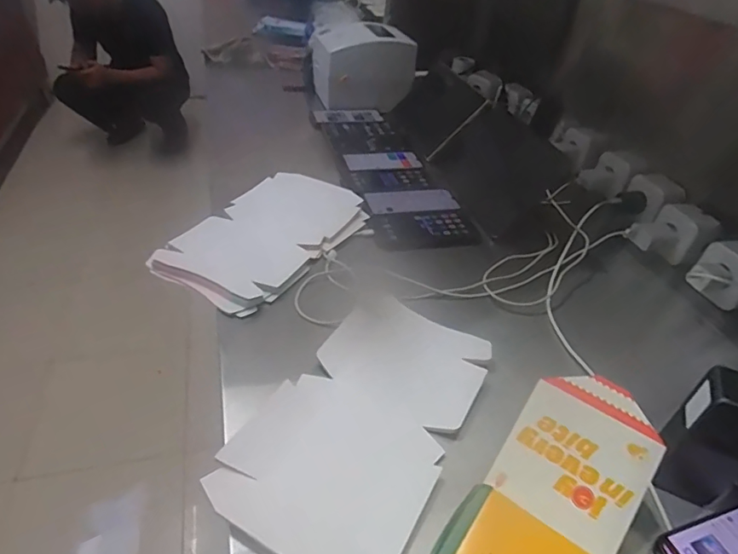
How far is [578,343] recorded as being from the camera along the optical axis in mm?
865

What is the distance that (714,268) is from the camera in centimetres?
71.0

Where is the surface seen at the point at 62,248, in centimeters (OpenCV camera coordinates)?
(-116.6, -10.9, 185.6)

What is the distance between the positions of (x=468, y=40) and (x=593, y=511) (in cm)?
134.2

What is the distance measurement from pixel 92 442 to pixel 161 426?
0.184 metres

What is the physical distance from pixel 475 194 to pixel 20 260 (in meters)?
1.661

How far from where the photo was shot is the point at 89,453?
1322 mm

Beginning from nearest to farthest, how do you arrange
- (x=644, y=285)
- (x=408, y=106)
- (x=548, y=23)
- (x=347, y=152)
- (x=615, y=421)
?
(x=615, y=421) → (x=644, y=285) → (x=347, y=152) → (x=408, y=106) → (x=548, y=23)

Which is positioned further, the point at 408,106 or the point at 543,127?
the point at 408,106

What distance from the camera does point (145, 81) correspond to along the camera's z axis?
2.478 metres

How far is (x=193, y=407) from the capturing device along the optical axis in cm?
140.0

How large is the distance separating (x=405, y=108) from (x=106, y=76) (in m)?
1.922

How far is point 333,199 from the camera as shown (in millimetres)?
819

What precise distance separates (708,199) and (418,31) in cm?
91.8

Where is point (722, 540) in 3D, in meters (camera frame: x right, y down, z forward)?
(0.311, 0.232, 0.429)

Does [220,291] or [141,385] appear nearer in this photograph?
[220,291]

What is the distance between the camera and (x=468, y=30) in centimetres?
138.7

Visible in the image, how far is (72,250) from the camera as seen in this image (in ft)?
6.089

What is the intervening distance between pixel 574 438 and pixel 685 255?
0.521 metres

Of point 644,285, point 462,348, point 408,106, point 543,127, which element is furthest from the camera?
point 408,106

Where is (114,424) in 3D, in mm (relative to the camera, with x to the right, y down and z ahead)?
(-725, 421, 1389)

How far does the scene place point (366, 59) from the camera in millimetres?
1129

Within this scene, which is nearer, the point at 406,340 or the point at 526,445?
the point at 526,445
